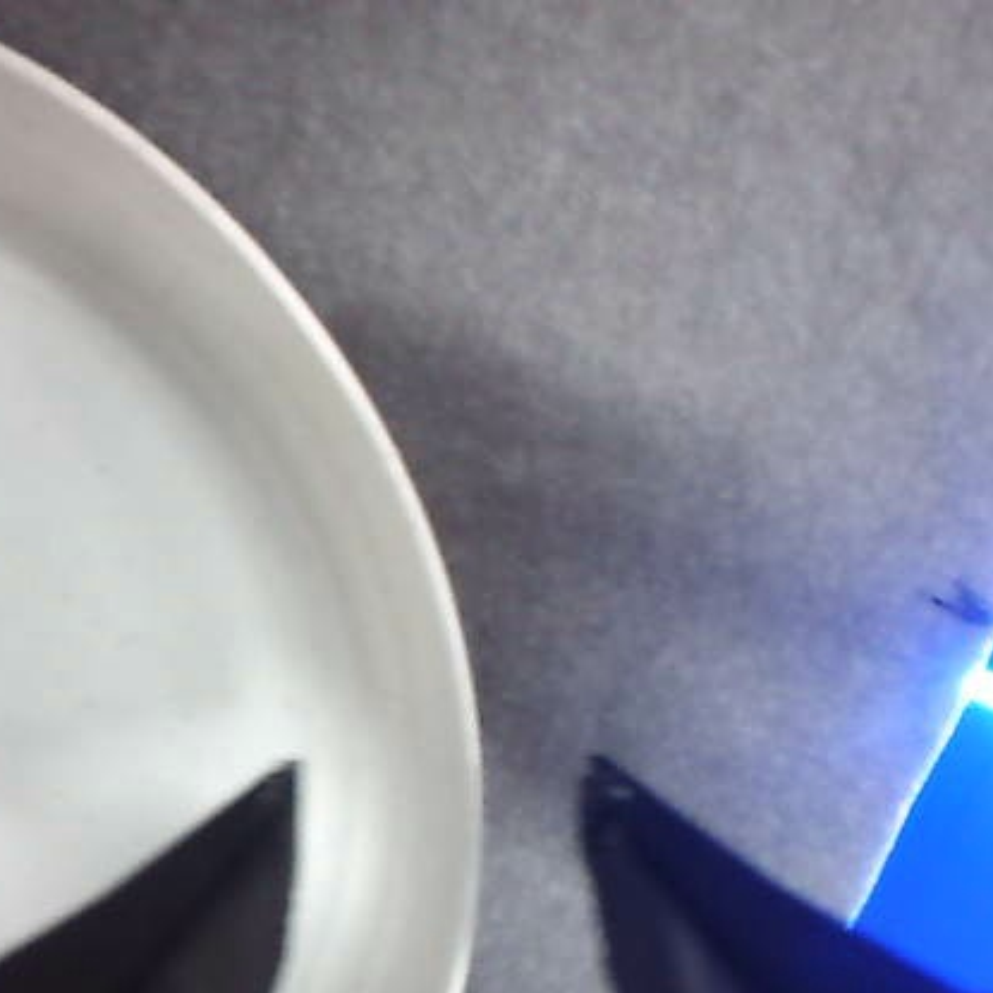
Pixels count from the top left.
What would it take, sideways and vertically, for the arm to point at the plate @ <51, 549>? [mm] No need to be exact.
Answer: left 55, up 22
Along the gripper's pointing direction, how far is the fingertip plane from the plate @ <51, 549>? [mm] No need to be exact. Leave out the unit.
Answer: 29
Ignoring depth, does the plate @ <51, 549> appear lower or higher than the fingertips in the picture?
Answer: higher
